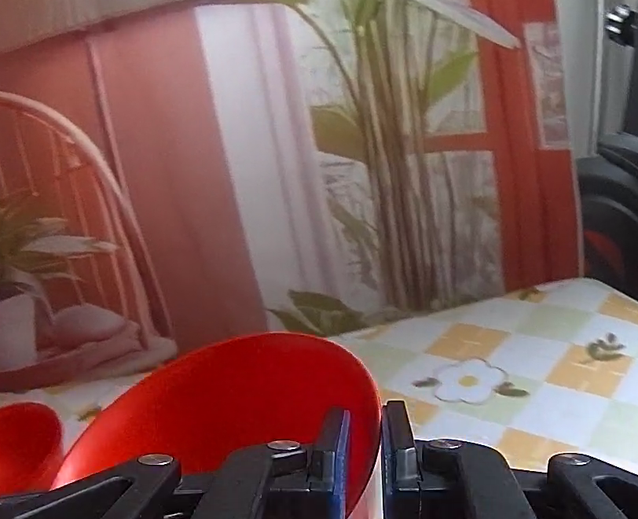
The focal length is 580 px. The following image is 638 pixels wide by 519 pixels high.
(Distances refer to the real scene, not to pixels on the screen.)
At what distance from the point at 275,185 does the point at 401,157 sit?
0.140m

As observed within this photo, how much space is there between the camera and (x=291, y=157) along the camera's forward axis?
0.617 metres

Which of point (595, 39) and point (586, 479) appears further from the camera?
point (595, 39)

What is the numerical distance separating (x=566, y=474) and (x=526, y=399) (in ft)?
1.158

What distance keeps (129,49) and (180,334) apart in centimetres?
32.7

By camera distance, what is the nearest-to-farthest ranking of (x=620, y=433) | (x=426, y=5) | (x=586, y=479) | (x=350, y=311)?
(x=586, y=479)
(x=620, y=433)
(x=426, y=5)
(x=350, y=311)

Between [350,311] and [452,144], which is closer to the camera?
[452,144]

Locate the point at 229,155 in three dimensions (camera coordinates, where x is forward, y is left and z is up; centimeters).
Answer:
(60.3, 9.3, 10.8)

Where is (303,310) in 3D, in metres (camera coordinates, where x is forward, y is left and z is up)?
(0.682, 0.018, -0.059)

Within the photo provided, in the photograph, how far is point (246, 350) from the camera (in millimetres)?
200

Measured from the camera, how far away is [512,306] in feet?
1.747

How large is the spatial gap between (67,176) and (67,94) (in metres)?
0.086

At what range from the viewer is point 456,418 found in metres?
0.408

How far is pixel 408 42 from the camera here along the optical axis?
586 millimetres

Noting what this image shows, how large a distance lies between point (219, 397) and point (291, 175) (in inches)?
17.53

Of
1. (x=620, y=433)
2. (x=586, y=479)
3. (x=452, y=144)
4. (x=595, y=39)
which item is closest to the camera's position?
(x=586, y=479)

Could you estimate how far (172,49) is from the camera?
54.3 centimetres

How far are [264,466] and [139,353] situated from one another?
2.025 ft

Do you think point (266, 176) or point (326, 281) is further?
point (326, 281)

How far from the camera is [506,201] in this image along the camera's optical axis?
2.158ft

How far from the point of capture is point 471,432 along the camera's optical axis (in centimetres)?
38.9

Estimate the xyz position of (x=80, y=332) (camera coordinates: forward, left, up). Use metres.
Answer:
(0.649, 0.281, -0.083)

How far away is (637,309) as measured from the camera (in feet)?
1.614
